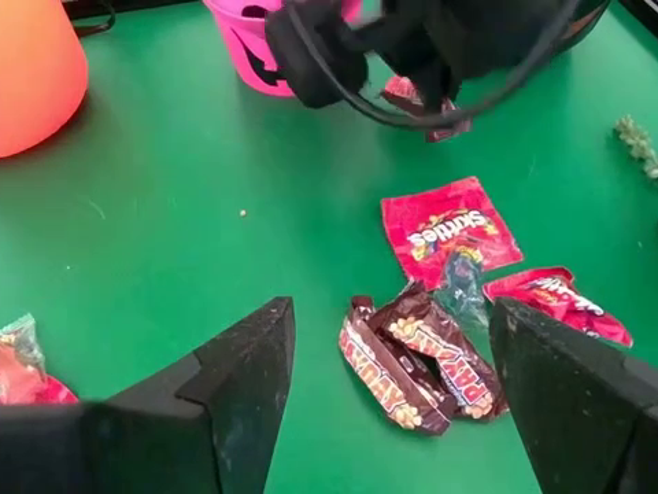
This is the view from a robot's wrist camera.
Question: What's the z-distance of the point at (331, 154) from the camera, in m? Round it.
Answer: 0.36 meters

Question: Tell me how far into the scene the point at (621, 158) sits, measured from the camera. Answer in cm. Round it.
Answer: 35 centimeters

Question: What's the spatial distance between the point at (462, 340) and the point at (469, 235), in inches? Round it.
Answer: 3 inches

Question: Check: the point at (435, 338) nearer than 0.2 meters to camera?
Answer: no

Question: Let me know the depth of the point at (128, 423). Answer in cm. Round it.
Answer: 4 centimeters

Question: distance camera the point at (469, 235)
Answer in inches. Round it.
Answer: 12 inches

